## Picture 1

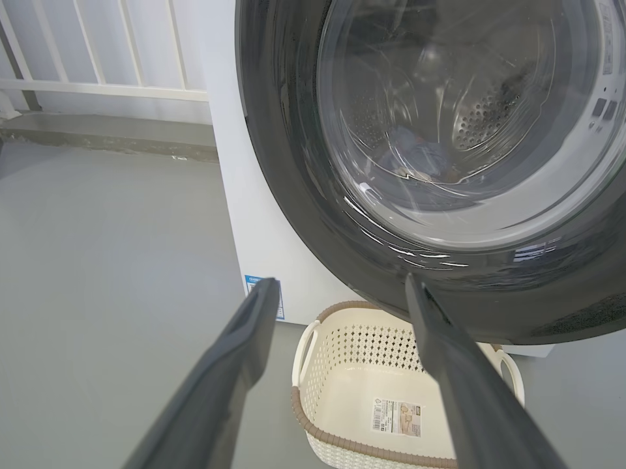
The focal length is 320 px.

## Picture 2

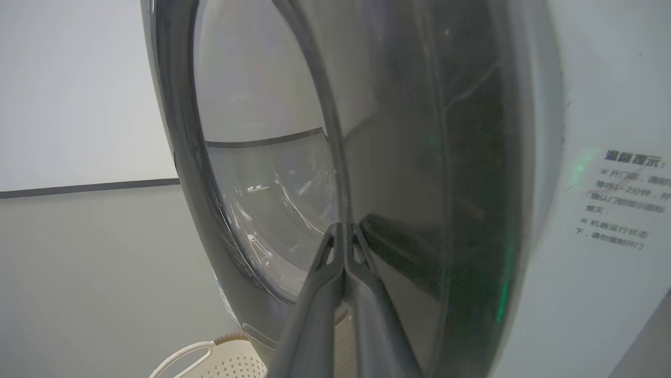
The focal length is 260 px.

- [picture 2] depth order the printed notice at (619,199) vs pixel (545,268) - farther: Pixel (545,268).
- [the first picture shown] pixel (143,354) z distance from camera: 611mm.
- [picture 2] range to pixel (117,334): 588mm.
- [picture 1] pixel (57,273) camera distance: 782mm.
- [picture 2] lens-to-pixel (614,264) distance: 118mm.
